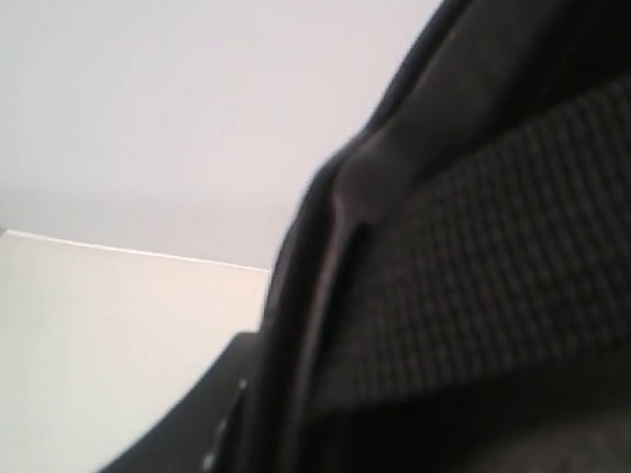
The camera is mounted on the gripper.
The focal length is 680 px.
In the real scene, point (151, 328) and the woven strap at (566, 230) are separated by 136.9 cm, point to point.
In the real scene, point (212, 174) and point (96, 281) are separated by 65.3 cm, point to point.
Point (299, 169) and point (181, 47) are 22.4 cm apart.
